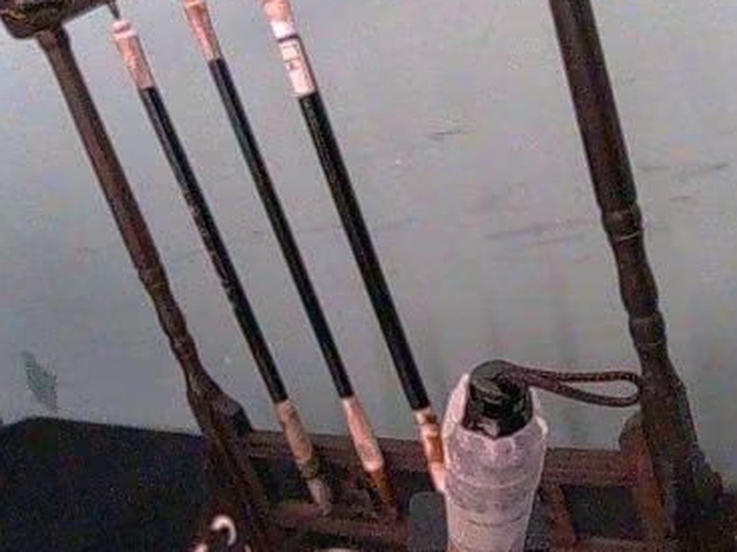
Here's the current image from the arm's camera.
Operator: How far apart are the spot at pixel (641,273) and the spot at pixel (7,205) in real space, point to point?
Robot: Approx. 64.9 centimetres
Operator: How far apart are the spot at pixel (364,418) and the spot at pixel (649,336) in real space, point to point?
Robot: Approx. 14.3 centimetres
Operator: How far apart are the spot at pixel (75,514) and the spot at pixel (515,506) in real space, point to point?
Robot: Approx. 64.0 centimetres
